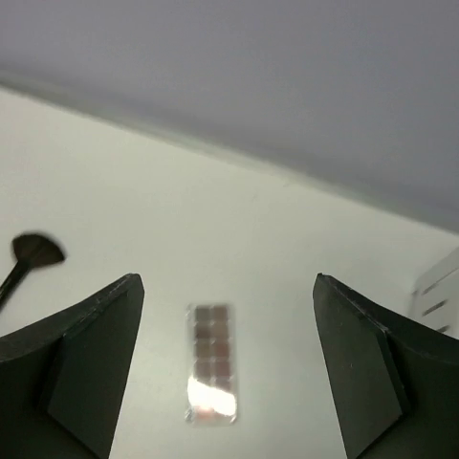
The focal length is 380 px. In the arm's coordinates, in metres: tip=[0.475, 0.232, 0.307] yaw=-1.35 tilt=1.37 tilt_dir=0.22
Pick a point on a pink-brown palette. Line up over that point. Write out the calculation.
Pink-brown palette: pixel (212, 368)
Going straight down, the gripper lands at: (229, 381)
Gap right in the picture ≈ -0.019 m
Gap up in the picture ≈ 0.014 m
Picture right, in the arm's axes = (cos(yaw), sin(yaw)) = (cos(-1.35), sin(-1.35)) = (0.219, -0.976)
Picture up, in the arm's axes = (-sin(yaw), cos(yaw)) = (0.976, 0.219)
Move = gap right × picture right + gap up × picture up = -0.019 × (0.219, -0.976) + 0.014 × (0.976, 0.219) = (0.010, 0.022) m
Target = tip + move = (0.475, 0.232) + (0.010, 0.022) = (0.485, 0.254) m
Length of the move = √(0.010² + 0.022²) = 0.024 m
Lined up already (within 0.02 m)? 0.024 ≥ 0.02, so no
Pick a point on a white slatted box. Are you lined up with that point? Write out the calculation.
White slatted box: pixel (455, 287)
Going straight down, the gripper lands at: (229, 381)
Gap right in the picture ≈ 0.208 m
Gap up in the picture ≈ 0.067 m
Picture right, in the arm's axes = (cos(yaw), sin(yaw)) = (cos(-1.35), sin(-1.35)) = (0.219, -0.976)
Picture up, in the arm's axes = (-sin(yaw), cos(yaw)) = (0.976, 0.219)
Move = gap right × picture right + gap up × picture up = 0.208 × (0.219, -0.976) + 0.067 × (0.976, 0.219) = (0.111, -0.188) m
Target = tip + move = (0.475, 0.232) + (0.111, -0.188) = (0.586, 0.044) m
Length of the move = √(0.111² + (-0.188)²) = 0.218 m
Lined up (within 0.02 m)? 0.218 ≥ 0.02, so no
